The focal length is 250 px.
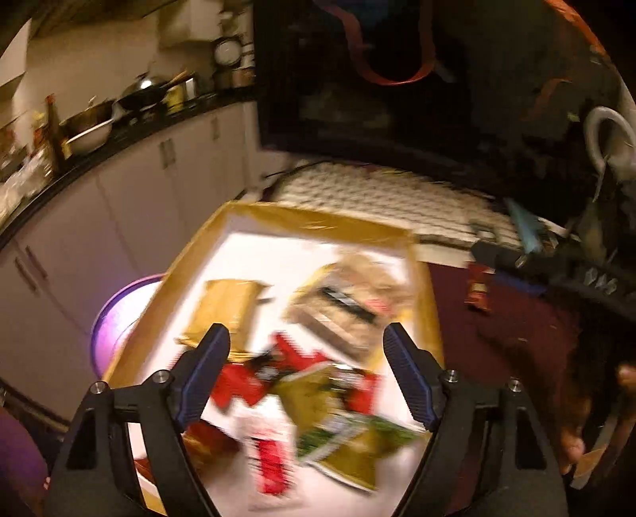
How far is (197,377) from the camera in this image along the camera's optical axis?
0.074 m

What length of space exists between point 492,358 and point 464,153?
32.2cm

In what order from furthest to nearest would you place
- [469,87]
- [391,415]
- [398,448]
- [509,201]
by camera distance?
[509,201], [469,87], [391,415], [398,448]

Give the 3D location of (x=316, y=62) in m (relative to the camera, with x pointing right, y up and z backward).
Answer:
(0.013, 0.291, -0.272)

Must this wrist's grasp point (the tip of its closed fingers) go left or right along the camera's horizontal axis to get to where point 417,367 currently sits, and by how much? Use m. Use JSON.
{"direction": "right", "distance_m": 0.040}

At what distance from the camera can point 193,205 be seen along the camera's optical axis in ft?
3.876

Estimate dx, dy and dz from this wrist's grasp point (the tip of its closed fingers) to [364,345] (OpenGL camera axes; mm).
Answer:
(46, -32, -54)

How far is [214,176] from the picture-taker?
1.298 m

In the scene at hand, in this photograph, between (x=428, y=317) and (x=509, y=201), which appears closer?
(x=428, y=317)

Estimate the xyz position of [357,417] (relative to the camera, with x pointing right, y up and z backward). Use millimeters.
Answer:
(33, -101, -134)

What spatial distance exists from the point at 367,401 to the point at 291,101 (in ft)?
1.319

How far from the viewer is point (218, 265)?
0.260 m

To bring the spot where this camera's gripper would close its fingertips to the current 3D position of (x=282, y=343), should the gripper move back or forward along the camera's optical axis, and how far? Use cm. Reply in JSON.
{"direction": "forward", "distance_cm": 5.1}

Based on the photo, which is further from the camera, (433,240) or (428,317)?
(433,240)

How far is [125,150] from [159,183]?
0.818ft

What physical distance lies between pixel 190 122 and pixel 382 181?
108.4 cm

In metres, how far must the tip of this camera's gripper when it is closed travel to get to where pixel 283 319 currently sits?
0.091

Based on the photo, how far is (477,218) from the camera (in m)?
0.325

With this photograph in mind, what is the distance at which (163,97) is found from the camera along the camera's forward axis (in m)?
0.923

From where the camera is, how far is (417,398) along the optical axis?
0.070 meters

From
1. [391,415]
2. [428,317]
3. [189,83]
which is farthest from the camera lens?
[189,83]

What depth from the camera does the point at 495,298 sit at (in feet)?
0.807

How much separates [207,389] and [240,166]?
167.0 centimetres

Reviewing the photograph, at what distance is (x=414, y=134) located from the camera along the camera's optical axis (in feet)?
1.075

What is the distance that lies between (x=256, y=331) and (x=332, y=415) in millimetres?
102

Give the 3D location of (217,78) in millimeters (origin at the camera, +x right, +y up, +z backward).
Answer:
(-629, 1285, -1288)

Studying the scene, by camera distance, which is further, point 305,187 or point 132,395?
point 305,187
